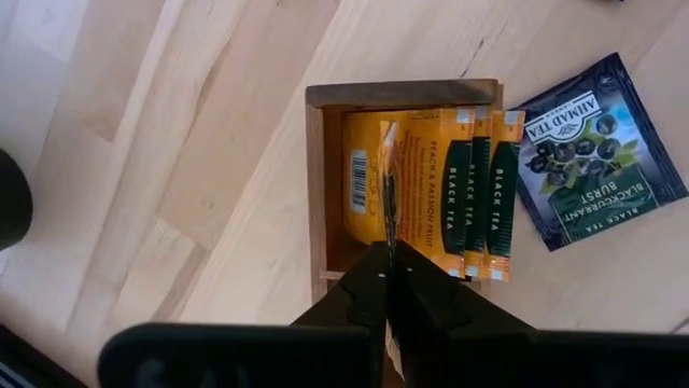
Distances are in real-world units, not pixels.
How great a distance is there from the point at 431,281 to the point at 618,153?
0.148 meters

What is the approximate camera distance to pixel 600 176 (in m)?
0.169

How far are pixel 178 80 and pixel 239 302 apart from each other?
0.472 ft

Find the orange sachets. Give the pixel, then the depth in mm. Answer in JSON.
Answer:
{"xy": [458, 184], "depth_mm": 125}

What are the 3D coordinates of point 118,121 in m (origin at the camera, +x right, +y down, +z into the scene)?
(-0.146, -0.049, 0.221)

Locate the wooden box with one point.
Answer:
[322,194]

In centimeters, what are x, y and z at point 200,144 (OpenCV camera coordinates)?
(-9.0, -3.2, 21.3)

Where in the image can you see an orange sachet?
(389,189)

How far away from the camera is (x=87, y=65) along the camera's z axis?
21.7 centimetres

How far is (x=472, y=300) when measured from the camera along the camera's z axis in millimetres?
67

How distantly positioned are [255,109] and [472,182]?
0.432ft

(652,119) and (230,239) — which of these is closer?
(652,119)

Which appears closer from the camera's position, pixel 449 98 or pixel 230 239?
pixel 449 98

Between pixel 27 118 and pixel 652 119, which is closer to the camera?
pixel 652 119

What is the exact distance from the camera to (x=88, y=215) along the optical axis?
0.787ft

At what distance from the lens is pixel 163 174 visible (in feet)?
0.728

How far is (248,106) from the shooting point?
202mm

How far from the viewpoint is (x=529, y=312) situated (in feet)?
0.631

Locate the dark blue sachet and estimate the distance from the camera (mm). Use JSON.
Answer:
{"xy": [592, 151], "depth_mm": 167}

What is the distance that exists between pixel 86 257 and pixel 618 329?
33.9 cm

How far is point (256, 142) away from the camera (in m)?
0.205
